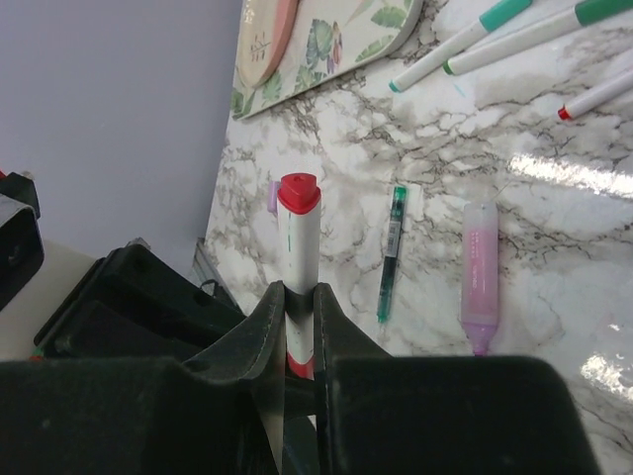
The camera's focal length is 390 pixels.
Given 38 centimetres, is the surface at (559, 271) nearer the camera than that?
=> yes
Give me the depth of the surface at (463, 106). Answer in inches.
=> 11.2 inches
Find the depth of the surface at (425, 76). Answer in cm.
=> 31.8 centimetres
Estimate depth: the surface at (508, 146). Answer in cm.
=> 25.0 centimetres
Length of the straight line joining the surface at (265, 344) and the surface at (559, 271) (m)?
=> 0.196 metres
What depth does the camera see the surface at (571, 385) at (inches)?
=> 8.2 inches
